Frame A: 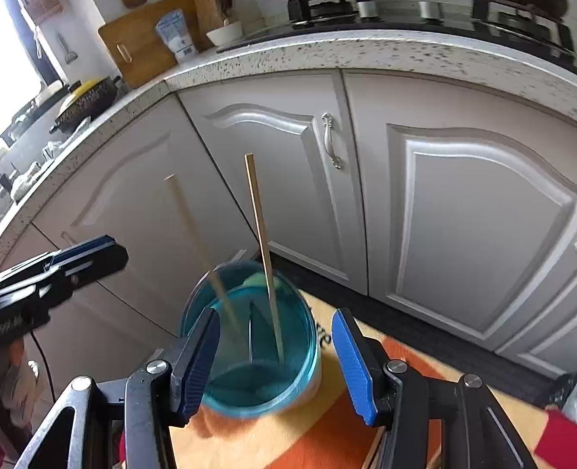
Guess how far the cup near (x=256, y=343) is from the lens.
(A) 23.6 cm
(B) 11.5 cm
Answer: A
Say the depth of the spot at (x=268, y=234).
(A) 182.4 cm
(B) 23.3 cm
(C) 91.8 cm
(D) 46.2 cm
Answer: C
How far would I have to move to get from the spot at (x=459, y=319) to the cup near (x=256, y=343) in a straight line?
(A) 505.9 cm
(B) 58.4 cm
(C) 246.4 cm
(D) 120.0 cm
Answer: B
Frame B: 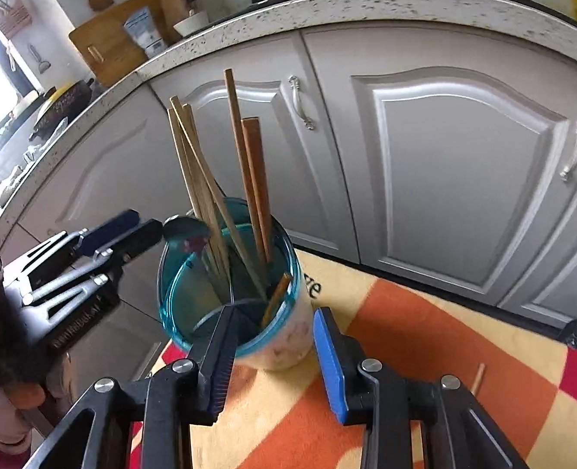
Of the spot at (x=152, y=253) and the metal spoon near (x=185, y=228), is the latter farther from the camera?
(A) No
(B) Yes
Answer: A
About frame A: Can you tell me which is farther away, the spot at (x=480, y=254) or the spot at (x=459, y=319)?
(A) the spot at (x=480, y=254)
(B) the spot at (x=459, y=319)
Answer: B
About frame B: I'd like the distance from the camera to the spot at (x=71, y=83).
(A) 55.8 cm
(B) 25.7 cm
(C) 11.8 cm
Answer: A
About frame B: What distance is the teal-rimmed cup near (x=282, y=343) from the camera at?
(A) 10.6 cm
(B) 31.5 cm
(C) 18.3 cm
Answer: C
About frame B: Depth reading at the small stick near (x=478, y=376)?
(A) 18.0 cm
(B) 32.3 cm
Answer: A
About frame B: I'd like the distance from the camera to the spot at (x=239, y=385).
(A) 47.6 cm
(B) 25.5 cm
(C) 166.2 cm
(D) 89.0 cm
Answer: B
